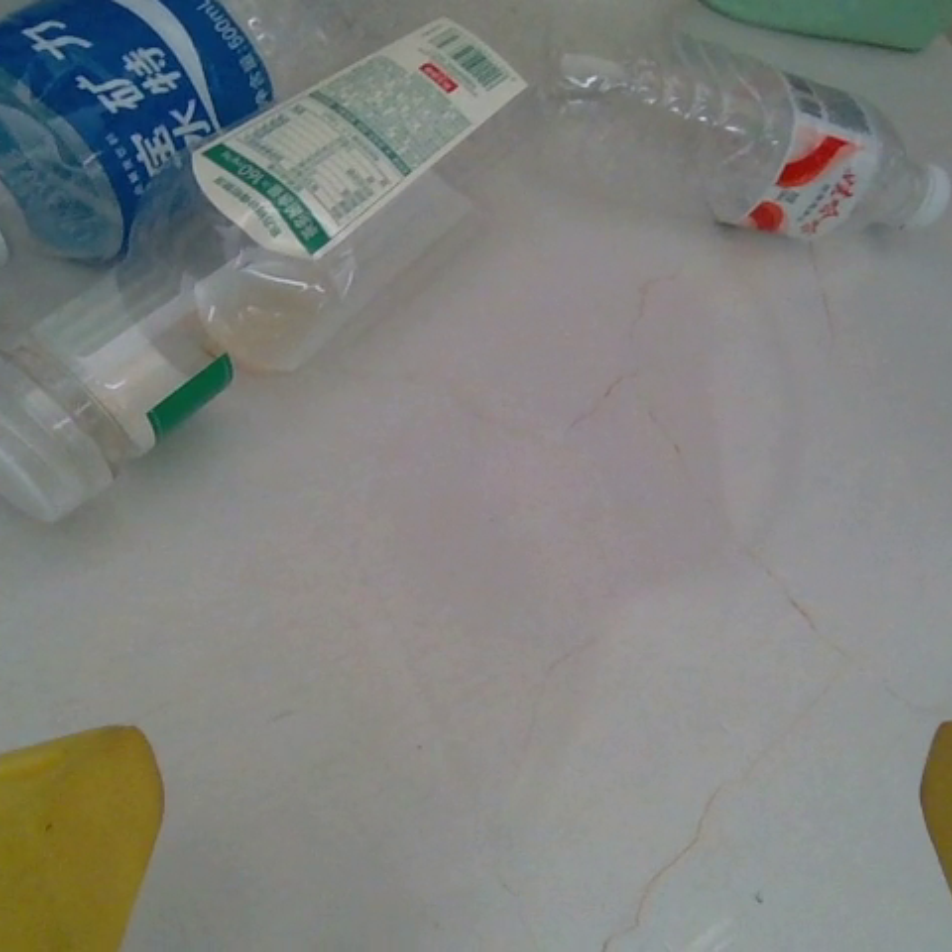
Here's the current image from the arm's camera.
Which is closer to the gripper's fingertips, the blue-labelled bottle near (70, 100) or the small green-banded bottle near (80, 407)? Format: JSON
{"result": "small green-banded bottle"}

which direction should the robot hand go, and how much, to face the green-printed white label near (357, 129) straight on
[centimeters] No need to be exact. Format: JSON Count right and up as positive.
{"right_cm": -5, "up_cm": 6}

What forward distance along the tool axis separates the fingertips from the crushed red-and-white-labelled bottle near (784, 149)? [centimeters] No need to be exact. Format: JSON
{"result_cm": 29}

how far sideways is the crushed red-and-white-labelled bottle near (784, 149) from the tool tip
[centimeters] No need to be exact. Format: JSON Count right as positive.
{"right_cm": 10}

How far ahead of your fingertips is the green-printed white label near (357, 129), counting only the way the gripper faces? [centimeters] No need to be exact. Format: JSON
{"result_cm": 18}

Up or down, in the image from the gripper's camera, to point the fingers at the crushed red-and-white-labelled bottle near (784, 149)? Format: JSON
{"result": "up"}

